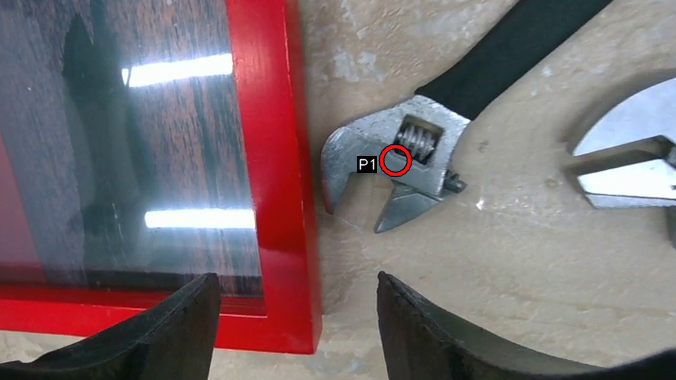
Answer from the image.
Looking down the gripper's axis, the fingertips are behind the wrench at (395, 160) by 0.041 m.
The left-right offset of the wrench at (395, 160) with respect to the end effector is 0.038 m to the right.
